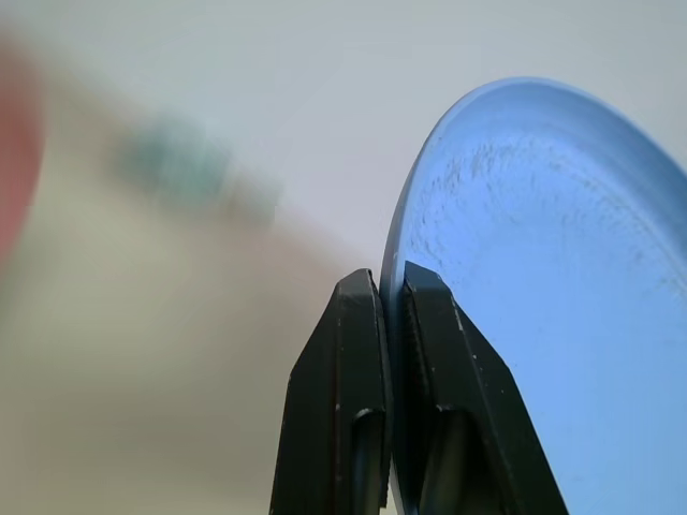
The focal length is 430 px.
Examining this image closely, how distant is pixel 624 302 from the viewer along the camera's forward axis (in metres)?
0.164

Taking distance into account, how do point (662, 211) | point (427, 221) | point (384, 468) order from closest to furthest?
point (384, 468) → point (427, 221) → point (662, 211)

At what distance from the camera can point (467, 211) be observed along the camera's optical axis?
0.446 feet

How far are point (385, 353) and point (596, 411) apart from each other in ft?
0.344

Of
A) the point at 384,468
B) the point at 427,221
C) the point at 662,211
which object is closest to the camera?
the point at 384,468

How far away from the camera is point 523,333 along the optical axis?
0.432ft

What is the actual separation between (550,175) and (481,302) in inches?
2.75

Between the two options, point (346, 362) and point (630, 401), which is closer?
point (346, 362)

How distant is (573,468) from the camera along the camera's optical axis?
0.122 m

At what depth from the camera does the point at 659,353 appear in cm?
16.3

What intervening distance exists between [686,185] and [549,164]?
0.081m

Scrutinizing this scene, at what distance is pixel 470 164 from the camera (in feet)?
0.464

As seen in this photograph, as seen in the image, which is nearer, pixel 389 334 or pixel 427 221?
pixel 389 334

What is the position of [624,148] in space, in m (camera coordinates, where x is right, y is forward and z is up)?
(0.127, 0.185, 0.048)

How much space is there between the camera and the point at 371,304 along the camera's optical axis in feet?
0.250

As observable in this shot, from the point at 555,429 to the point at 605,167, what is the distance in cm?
11.9

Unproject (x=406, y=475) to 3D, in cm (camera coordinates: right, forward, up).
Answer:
(1.2, 7.1, -3.7)

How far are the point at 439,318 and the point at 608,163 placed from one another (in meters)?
0.158

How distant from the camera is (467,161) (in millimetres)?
141

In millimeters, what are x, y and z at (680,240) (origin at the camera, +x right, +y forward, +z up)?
(159, 194, 8)

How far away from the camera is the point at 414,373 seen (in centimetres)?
6.6

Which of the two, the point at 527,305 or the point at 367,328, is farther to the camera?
the point at 527,305

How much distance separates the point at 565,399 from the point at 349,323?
0.096m
